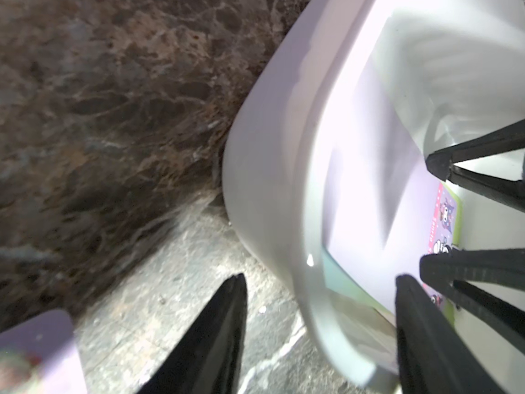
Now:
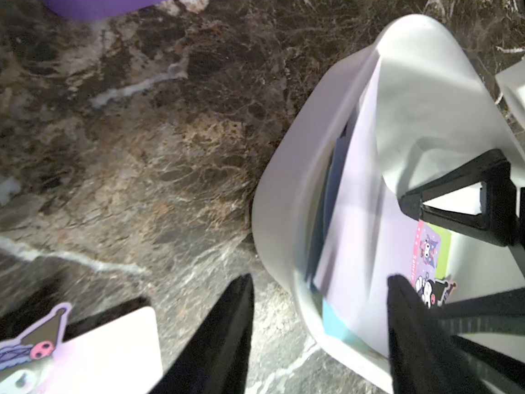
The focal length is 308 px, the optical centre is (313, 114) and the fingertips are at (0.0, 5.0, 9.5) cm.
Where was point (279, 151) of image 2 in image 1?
[264, 78]
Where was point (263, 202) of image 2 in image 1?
[240, 152]
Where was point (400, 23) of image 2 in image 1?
out of view
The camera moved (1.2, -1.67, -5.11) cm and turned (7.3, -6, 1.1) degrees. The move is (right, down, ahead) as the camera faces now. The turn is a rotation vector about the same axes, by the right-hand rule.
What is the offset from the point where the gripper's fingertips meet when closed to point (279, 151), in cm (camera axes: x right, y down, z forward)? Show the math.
Same point in image 1: (264, 78)
Lens distortion: small, but non-square pixels can throw off triangulation
Estimated depth ≈ 16.9 cm
Right of the camera = (x - centre x) * depth / focal length = (279 - 313) * 16.9 / 308 = -1.9 cm
Down from the camera = (y - centre y) * depth / focal length = (151 - 114) * 16.9 / 308 = 2.0 cm
Offset = (right, down, depth) - fingertips = (-1.9, 2.0, 16.9) - (0.0, 5.0, 9.5) = (-1.9, -3.0, 7.4) cm
Between the fingers? no
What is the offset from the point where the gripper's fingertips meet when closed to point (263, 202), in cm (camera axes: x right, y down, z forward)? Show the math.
Same point in image 1: (240, 152)
Lens distortion: small, but non-square pixels can throw off triangulation
Estimated depth ≈ 15.3 cm
Right of the camera ≈ -2.5 cm
Down from the camera ≈ 4.1 cm
Offset = (right, down, depth) - fingertips = (-2.5, 4.1, 15.3) - (0.0, 5.0, 9.5) = (-2.5, -0.9, 5.8) cm
Between the fingers? no
